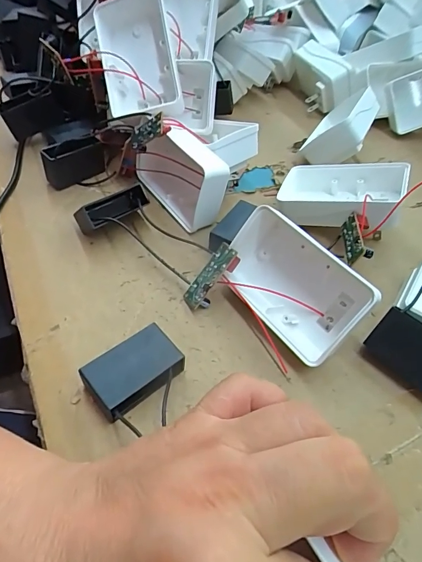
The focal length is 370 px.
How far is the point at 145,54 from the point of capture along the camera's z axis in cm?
30.4

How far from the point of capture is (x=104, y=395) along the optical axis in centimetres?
18.1

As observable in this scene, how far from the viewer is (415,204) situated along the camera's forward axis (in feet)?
1.093

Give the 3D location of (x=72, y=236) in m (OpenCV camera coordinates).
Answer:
(-0.103, -0.033, 0.277)

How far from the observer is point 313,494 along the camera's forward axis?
0.099 metres

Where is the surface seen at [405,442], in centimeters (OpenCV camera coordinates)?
(10.2, 8.5, 19.4)

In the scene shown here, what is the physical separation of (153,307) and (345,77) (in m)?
0.331

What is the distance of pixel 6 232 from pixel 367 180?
11.02 inches

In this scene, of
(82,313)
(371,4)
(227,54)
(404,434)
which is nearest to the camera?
(404,434)

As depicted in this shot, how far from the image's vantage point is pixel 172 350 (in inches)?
7.93

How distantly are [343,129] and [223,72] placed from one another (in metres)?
0.150

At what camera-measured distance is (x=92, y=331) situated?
0.223 meters

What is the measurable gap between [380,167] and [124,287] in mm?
214

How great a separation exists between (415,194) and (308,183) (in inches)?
4.13

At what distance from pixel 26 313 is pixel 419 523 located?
0.238 metres

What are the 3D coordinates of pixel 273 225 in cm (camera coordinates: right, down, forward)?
(4.1, -3.6, 24.1)

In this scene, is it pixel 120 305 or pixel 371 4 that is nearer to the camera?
pixel 120 305

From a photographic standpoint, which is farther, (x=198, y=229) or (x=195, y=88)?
(x=195, y=88)

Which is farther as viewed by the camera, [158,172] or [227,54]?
[227,54]

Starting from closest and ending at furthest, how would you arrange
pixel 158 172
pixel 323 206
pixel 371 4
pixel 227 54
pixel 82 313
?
pixel 82 313
pixel 323 206
pixel 158 172
pixel 227 54
pixel 371 4

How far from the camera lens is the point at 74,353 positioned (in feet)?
0.702

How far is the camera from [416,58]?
0.415 meters

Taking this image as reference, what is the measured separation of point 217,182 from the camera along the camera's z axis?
0.859 ft
